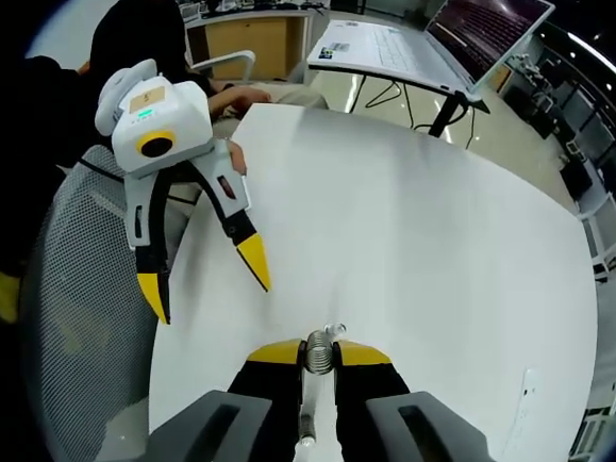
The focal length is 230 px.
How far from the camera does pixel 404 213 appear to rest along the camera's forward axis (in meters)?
0.30

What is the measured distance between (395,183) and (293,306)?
0.23m

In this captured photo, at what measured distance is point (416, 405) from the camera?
0.05 metres

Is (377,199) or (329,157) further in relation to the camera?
(329,157)

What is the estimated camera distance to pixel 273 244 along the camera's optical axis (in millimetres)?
273

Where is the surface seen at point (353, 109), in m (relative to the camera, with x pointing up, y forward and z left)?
(0.941, 1.528, -0.342)

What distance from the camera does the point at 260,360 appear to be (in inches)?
3.18

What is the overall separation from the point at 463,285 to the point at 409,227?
0.12 meters

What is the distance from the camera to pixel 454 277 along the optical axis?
0.856 ft

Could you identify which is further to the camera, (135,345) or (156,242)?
(135,345)

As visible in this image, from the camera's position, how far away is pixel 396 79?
250mm

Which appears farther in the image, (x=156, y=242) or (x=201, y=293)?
(x=201, y=293)

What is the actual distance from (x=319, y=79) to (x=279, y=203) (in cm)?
201.6

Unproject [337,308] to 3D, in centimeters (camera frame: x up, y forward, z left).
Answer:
(-8.7, 24.2, -3.3)

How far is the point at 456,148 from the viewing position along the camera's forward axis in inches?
15.00

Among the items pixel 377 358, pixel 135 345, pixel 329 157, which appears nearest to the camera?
pixel 377 358

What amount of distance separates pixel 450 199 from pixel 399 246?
144mm

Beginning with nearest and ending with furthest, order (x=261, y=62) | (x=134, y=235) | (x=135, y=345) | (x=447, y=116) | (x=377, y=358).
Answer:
(x=377, y=358) < (x=134, y=235) < (x=135, y=345) < (x=447, y=116) < (x=261, y=62)

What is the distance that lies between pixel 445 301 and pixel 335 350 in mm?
218

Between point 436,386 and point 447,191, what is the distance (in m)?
0.30

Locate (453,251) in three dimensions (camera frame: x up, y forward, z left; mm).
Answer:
(-28, 278, -212)

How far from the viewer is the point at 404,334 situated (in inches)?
8.99

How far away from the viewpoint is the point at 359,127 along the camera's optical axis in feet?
1.25
